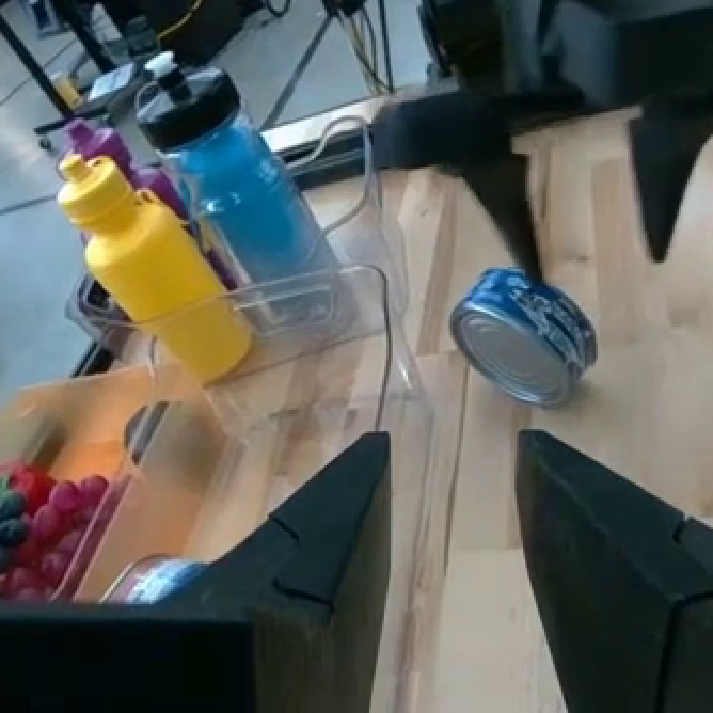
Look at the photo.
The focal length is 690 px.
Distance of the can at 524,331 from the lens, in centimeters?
About 37.3cm from the camera.
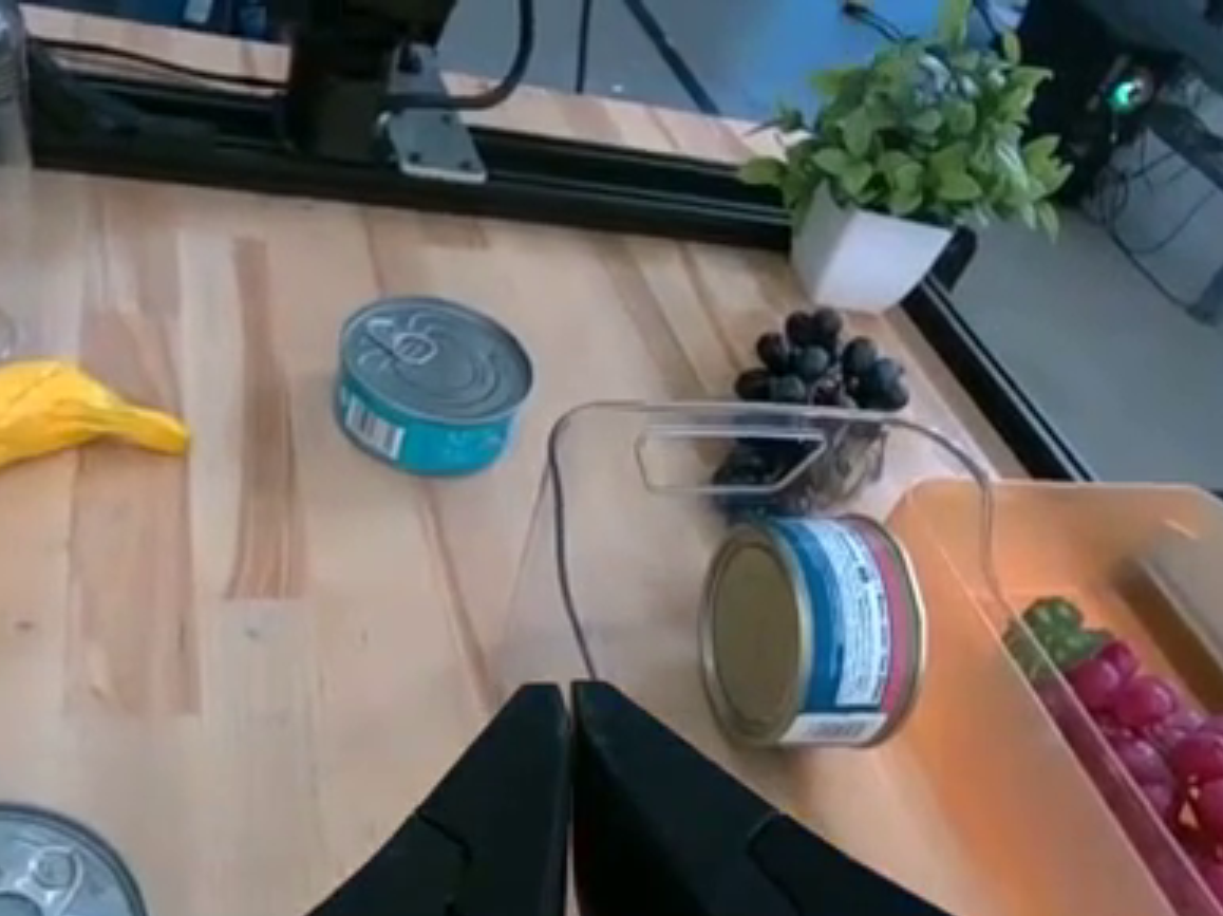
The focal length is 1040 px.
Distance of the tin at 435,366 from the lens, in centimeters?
About 44.7cm from the camera.
